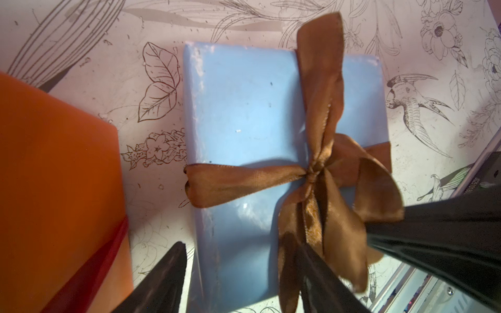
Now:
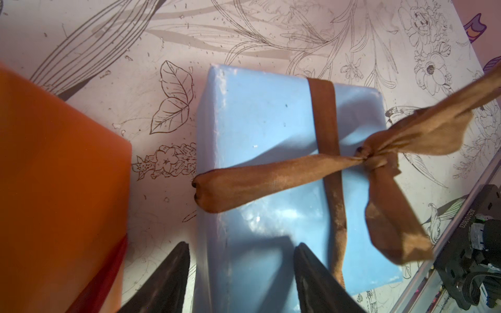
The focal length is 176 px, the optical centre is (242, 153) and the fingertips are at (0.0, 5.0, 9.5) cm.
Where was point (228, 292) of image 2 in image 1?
[218, 277]
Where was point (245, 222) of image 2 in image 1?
[232, 209]
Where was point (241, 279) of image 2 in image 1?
[229, 265]
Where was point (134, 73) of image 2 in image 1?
[115, 58]
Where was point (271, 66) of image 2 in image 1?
[262, 40]
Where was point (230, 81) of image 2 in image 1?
[206, 60]
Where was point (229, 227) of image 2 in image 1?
[214, 216]
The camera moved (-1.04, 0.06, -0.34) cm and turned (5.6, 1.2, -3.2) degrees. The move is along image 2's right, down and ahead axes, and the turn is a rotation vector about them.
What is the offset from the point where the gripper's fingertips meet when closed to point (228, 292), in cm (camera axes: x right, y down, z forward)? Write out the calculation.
In image 1: (218, 277)
Lens distortion: small
Without the rotation = (218, 277) rotated by (-5.6, -1.2, 3.2) degrees = (204, 303)
Disparity in x = 204 − 228 = -24 px
Pixels from centre = 204 − 242 = -38 px
Depth = (focal length × move right − pixels from centre × move ahead) ÷ disparity = (176 × (-1.04) − (-38) × (-0.34)) ÷ (-24) = (-183.04 − 12.92) ÷ (-24) = -195.96 ÷ (-24) = 8.2 cm
Right of the camera ≈ -0.6 cm
Down from the camera ≈ 6.1 cm
From the fingertips = (right, down, depth) − fingertips = (-0.6, 6.1, 8.2) − (0.0, 5.0, 9.5) = (-0.6, 1.1, -1.3) cm
If I closed now, would that point be between the fingertips? yes
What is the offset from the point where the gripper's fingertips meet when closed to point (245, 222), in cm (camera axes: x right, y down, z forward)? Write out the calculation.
In image 1: (232, 209)
Lens distortion: small
Without the rotation = (232, 209) rotated by (-5.6, -1.2, 3.2) degrees = (224, 228)
Disparity in x = 224 − 245 = -21 px
Pixels from centre = 224 − 242 = -18 px
Depth = (focal length × move right − pixels from centre × move ahead) ÷ disparity = (176 × (-1.04) − (-18) × (-0.34)) ÷ (-21) = (-183.04 − 6.12) ÷ (-21) = -189.16 ÷ (-21) = 9.0 cm
Right of the camera ≈ 0.2 cm
Down from the camera ≈ 3.3 cm
From the fingertips = (right, down, depth) − fingertips = (0.2, 3.3, 9.0) − (0.0, 5.0, 9.5) = (0.2, -1.7, -0.5) cm
If I closed now, would that point be between the fingertips? no
